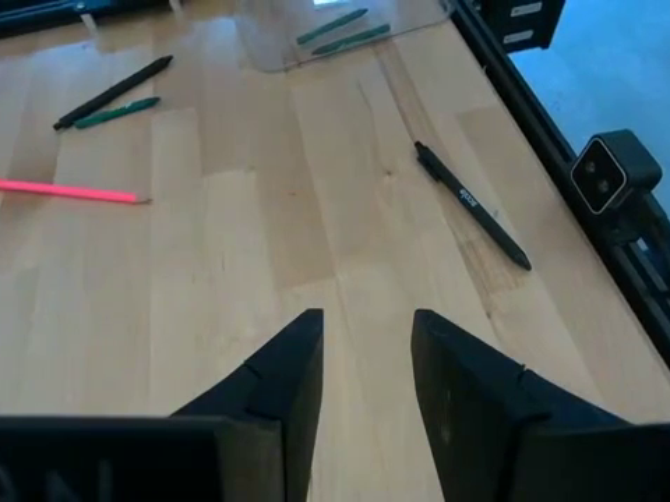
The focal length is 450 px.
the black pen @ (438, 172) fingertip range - 293 mm
